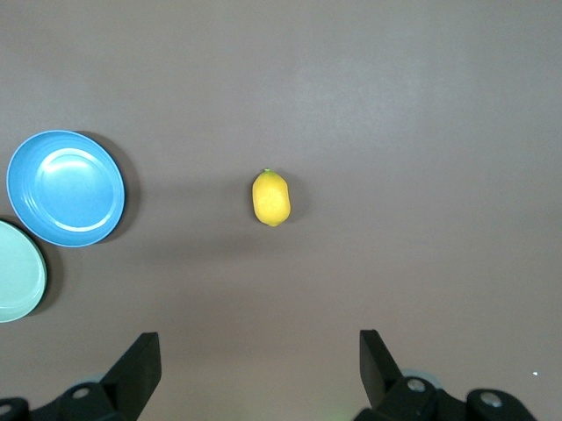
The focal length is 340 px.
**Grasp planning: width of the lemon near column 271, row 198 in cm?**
Close to 5.8 centimeters.

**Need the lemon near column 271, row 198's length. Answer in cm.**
around 9.5 centimeters

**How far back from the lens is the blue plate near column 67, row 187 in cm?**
I'd estimate 57.7 centimeters.

